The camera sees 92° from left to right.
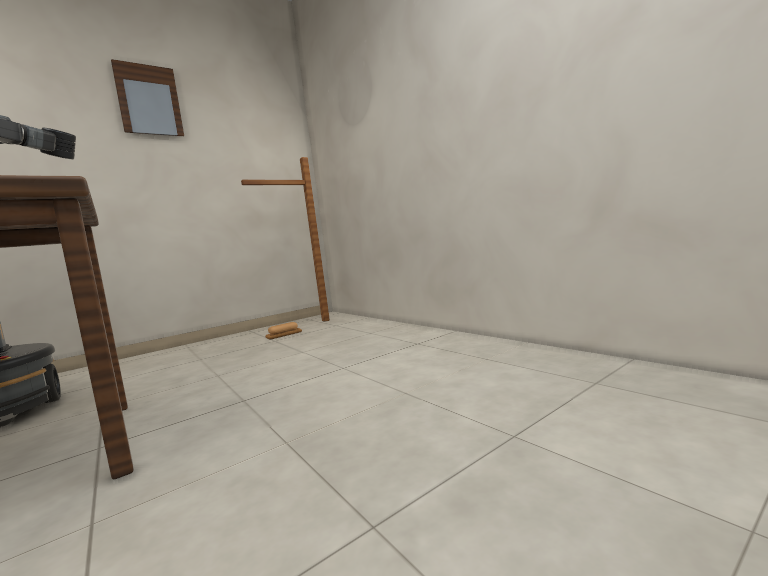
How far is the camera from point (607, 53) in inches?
51.75

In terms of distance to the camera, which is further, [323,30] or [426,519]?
[323,30]

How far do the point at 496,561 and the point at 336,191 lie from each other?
2.708 m

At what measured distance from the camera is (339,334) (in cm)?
240.2

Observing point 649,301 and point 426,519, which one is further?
point 649,301

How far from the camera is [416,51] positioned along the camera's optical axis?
6.690 ft

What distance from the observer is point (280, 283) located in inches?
120.54

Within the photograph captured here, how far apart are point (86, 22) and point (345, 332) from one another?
98.62 inches

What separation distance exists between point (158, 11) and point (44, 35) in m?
0.692

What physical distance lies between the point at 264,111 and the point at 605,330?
111.15 inches

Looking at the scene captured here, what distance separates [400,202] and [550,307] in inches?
44.75

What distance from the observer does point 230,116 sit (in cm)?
280.5

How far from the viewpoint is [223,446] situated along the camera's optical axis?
110.5cm

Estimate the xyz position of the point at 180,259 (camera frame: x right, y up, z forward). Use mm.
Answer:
(-1439, 202, 2633)

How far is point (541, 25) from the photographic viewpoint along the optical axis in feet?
4.860

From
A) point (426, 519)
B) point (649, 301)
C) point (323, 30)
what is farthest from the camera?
point (323, 30)

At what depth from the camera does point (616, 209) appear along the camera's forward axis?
137.1 cm

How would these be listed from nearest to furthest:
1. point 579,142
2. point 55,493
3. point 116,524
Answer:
point 116,524, point 55,493, point 579,142

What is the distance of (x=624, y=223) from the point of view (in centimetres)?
135.7

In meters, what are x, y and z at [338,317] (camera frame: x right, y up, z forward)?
(-0.369, -0.239, 3.019)

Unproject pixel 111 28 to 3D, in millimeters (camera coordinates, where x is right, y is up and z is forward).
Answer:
(-1738, 1655, 2375)

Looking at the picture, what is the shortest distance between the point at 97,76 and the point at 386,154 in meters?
1.877
